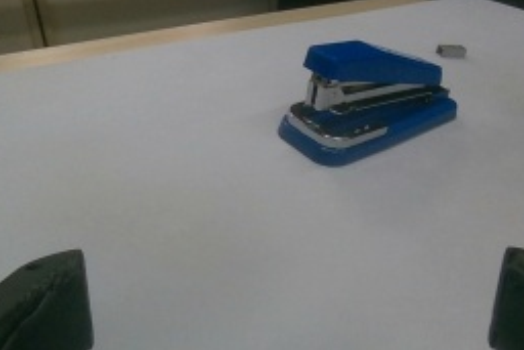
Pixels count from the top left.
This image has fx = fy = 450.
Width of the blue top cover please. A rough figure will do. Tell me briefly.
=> Maybe 2 cm.
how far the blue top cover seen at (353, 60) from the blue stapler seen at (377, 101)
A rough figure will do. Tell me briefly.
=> It comes to 4 cm.
